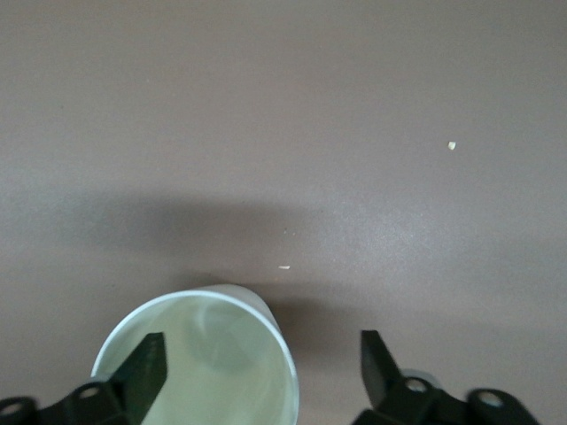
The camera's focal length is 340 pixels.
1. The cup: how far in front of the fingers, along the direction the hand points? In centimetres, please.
Roughly 3.4 centimeters ahead of the tips.
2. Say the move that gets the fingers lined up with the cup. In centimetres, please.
Just 2.1 centimeters to the left and 3.5 centimeters down.
